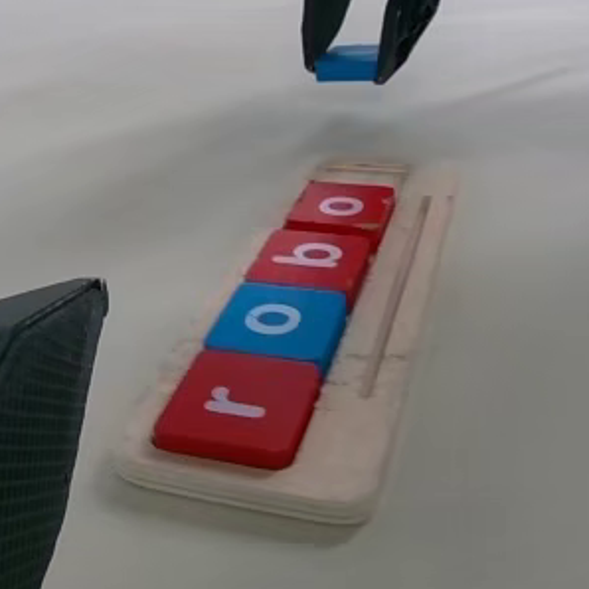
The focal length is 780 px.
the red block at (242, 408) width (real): 31 mm
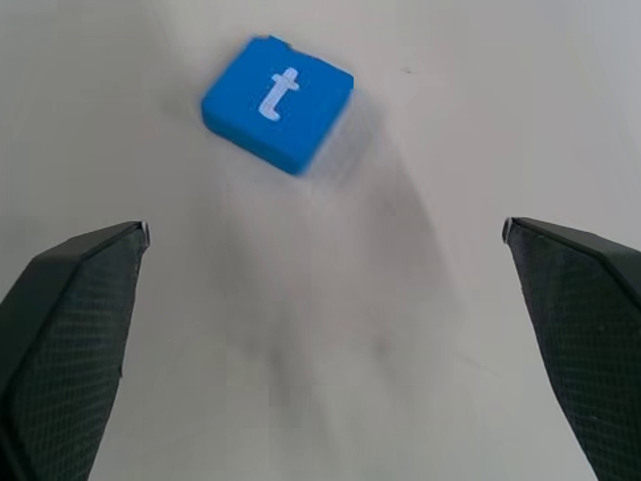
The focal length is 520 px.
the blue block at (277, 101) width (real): 35 mm
